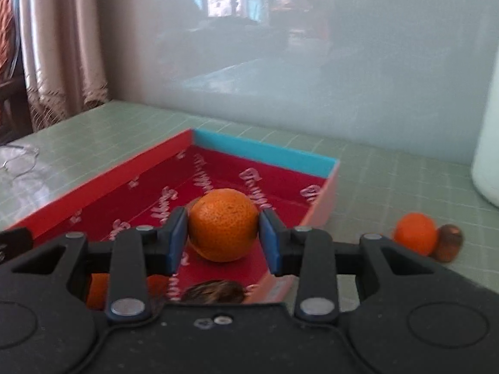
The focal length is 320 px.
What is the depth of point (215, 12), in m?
0.52
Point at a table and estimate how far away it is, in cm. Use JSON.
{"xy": [404, 174], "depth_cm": 34.3}
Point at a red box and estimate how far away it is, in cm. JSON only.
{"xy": [128, 183], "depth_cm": 28.4}
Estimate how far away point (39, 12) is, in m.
0.58
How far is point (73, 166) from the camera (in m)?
0.39
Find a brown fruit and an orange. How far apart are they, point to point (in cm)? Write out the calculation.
Brown fruit: pixel (450, 242), depth ≈ 20.2 cm
Orange: pixel (224, 224), depth ≈ 12.6 cm
Difference in the image plane ≈ 18.8 cm
Depth difference = 20.2 − 12.6 = 7.6 cm
Straight-line distance = √(difference in the image plane² + depth difference²) = √(18.8² + 7.6²) = 20.3 cm
